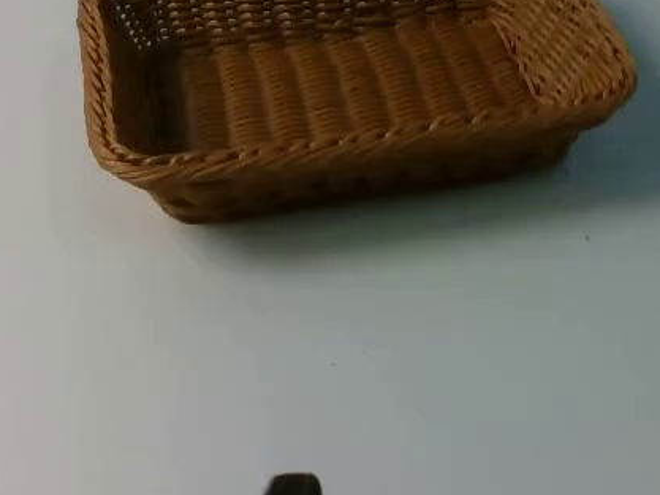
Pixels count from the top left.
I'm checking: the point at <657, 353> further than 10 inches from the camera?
Yes.
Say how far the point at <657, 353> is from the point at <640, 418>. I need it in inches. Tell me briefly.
Approximately 1.6 inches.
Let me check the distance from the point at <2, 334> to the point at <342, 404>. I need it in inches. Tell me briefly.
Roughly 6.9 inches.
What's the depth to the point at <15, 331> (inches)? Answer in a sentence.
The depth is 19.5 inches.
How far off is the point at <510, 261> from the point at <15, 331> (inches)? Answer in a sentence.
That's roughly 10.2 inches.
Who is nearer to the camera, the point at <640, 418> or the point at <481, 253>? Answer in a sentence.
That's the point at <640, 418>.
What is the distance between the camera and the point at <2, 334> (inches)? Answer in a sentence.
I'd estimate 19.4 inches.
